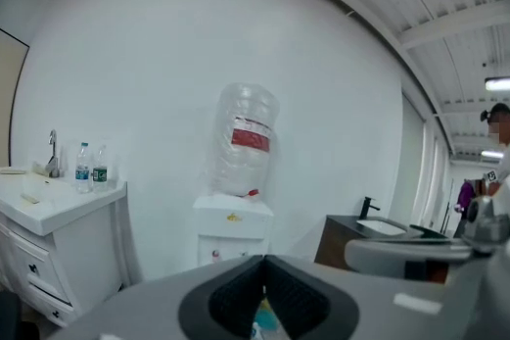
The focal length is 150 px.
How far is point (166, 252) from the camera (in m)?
0.673
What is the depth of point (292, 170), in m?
0.831
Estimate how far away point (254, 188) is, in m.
0.570
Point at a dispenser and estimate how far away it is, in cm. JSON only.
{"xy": [229, 231], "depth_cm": 48.2}
